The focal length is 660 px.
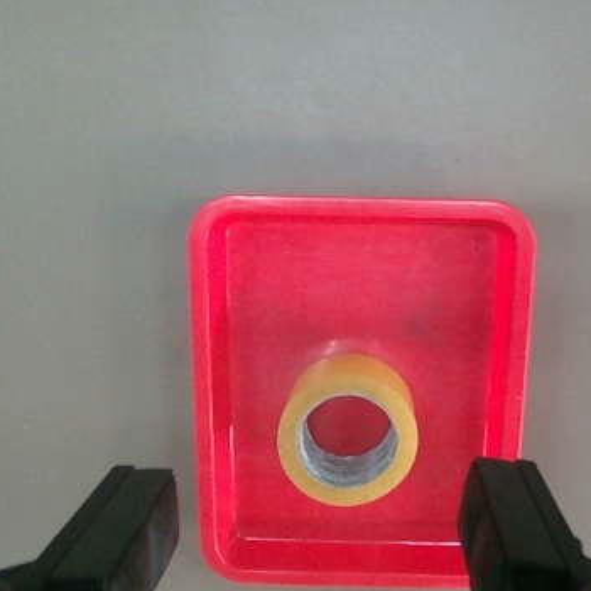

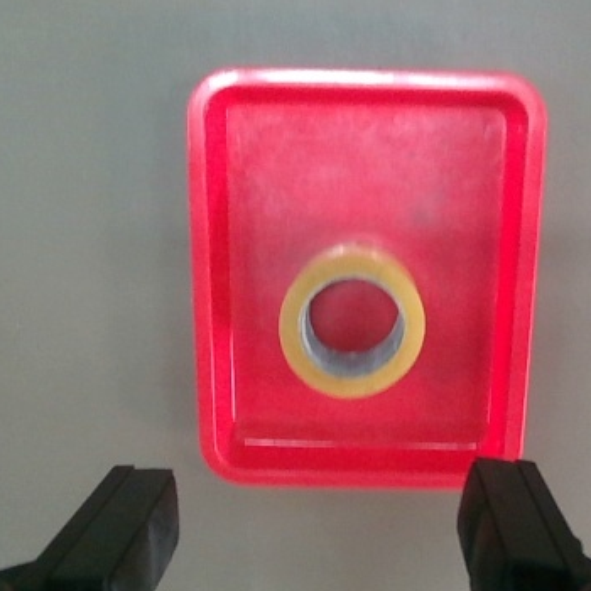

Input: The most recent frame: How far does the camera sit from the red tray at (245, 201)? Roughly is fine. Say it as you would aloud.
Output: fifty-two centimetres
